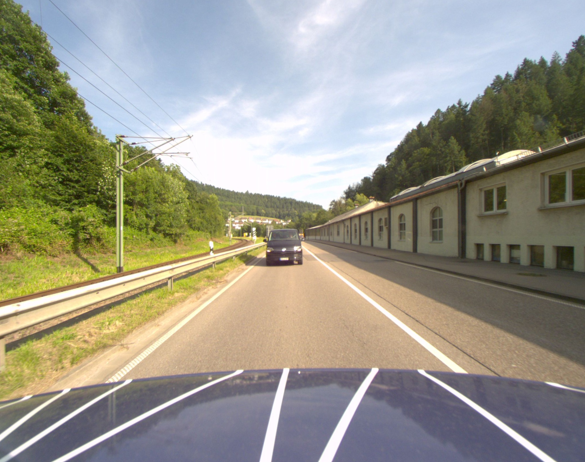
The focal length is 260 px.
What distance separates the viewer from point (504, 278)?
857 cm

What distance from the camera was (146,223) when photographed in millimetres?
30091

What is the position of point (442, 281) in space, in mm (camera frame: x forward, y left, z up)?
(8725, -4931, -1666)

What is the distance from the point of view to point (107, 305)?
415cm

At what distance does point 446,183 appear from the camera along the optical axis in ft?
82.5

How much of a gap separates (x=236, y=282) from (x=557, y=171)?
11714 mm

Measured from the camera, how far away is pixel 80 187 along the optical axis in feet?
91.6

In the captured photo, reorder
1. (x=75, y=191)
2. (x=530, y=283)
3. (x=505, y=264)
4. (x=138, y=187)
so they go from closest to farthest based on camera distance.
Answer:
(x=530, y=283)
(x=505, y=264)
(x=75, y=191)
(x=138, y=187)

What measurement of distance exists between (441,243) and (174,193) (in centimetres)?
3300

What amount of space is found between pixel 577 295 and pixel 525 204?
5508mm

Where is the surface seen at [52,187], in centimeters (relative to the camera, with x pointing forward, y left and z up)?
(2556, 2377, 425)

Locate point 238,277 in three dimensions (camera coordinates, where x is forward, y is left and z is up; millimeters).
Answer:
(10741, 2249, -1922)

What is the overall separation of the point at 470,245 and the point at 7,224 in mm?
24842

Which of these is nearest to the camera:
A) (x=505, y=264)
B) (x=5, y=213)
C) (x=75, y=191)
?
(x=505, y=264)

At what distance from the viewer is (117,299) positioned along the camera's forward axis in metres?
4.43

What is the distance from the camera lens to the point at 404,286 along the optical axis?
8130 mm

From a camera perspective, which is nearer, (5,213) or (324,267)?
(324,267)

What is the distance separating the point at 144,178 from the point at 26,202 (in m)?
11.4

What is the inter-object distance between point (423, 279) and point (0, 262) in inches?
783

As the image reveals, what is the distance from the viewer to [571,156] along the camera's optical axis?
28.6ft

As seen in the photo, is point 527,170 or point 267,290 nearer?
point 267,290

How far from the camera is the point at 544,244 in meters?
9.58
